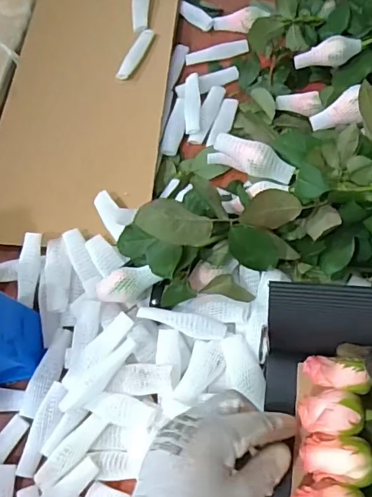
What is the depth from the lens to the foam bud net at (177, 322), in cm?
44.7
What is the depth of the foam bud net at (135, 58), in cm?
64.8
